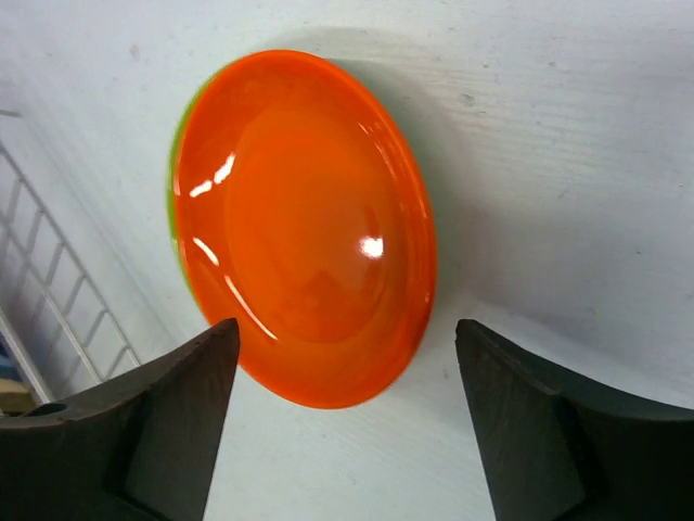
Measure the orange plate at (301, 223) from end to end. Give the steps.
Real size ~ 14.7 cm
Edge pixels: (246, 56), (362, 402)
Apparent size = sqrt((362 - 246)**2 + (402 - 56)**2) = 365 px
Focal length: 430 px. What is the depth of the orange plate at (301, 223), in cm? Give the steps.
Distance from the camera = focal length * real size / apparent size = 430 * 14.7 / 365 = 17.3 cm
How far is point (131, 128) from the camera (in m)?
0.256
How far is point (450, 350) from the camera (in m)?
0.178
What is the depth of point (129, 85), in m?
0.247
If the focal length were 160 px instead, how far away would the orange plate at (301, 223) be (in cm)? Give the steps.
Distance from the camera = focal length * real size / apparent size = 160 * 14.7 / 365 = 6.4 cm
